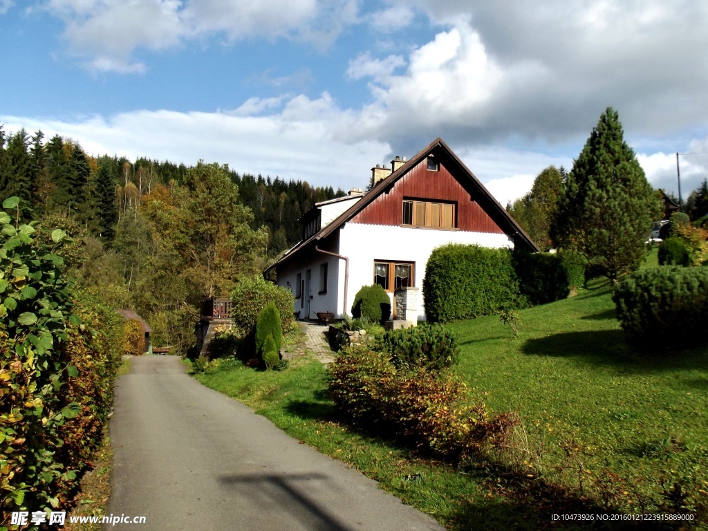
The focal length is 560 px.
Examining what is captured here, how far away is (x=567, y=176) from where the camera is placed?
2191 cm

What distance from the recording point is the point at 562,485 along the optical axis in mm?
5488

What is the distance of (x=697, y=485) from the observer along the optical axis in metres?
4.82

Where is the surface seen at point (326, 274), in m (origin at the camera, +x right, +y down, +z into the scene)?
(-1.24, 0.39, 25.48)

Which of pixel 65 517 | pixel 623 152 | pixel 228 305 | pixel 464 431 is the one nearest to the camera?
pixel 65 517

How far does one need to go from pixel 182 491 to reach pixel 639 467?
5086 mm

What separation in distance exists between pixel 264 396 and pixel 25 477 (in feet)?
34.0

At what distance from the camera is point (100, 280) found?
1735 inches

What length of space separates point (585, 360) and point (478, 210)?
15.7 metres

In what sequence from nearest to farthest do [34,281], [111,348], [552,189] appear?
[34,281] < [111,348] < [552,189]

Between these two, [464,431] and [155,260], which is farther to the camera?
[155,260]

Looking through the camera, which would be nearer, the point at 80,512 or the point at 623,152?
the point at 80,512

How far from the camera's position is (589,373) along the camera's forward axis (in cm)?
954

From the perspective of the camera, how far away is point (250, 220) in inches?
1532

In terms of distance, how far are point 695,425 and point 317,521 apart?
186 inches

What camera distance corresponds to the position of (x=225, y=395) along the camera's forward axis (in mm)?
15836

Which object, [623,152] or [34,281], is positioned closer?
[34,281]

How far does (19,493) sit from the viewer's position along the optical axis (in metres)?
3.42

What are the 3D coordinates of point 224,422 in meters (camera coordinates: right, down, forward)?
(-2.60, 3.15, 11.26)

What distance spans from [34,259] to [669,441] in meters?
6.66

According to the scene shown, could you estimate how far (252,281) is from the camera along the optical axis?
2216cm

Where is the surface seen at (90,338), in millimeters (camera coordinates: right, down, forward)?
(-3568, 989, 7598)

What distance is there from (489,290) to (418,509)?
1576 centimetres
